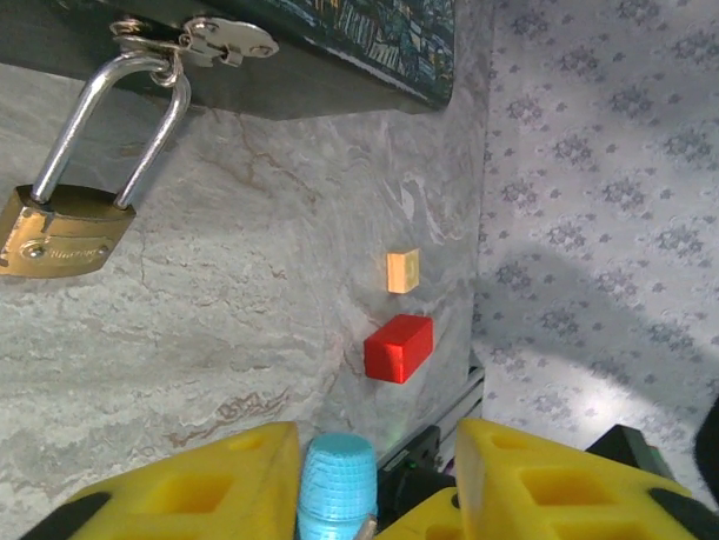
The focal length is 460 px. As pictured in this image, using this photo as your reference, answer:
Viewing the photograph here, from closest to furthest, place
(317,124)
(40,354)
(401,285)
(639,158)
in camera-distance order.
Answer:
1. (40,354)
2. (317,124)
3. (401,285)
4. (639,158)

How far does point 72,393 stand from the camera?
0.149 meters

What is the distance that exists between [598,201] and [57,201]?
61.9 cm

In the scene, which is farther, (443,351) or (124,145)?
(443,351)

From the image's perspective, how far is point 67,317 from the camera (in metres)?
0.146

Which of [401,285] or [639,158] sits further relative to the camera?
[639,158]

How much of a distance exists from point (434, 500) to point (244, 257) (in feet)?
0.443

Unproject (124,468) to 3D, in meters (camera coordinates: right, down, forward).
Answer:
(-0.085, 0.072, 0.167)

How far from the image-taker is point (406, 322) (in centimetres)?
35.3

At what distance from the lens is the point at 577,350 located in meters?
0.609

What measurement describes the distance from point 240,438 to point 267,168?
16.4cm

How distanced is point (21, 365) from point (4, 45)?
0.086 m

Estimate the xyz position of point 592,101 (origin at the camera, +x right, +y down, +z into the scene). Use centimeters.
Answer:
(30.5, -22.0, 59.5)

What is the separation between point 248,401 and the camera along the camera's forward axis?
8.81 inches

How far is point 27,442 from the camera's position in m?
0.138

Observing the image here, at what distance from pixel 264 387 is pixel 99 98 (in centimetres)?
16.3

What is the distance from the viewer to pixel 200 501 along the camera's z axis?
0.073 meters

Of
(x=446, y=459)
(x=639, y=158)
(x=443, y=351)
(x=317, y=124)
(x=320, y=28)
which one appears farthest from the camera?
(x=639, y=158)

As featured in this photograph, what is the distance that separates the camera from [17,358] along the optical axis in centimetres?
13.4

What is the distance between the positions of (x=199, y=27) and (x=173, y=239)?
0.107 m

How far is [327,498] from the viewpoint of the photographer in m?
0.241

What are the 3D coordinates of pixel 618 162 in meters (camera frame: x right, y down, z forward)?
(0.332, -0.137, 0.582)

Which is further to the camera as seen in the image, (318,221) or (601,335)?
(601,335)
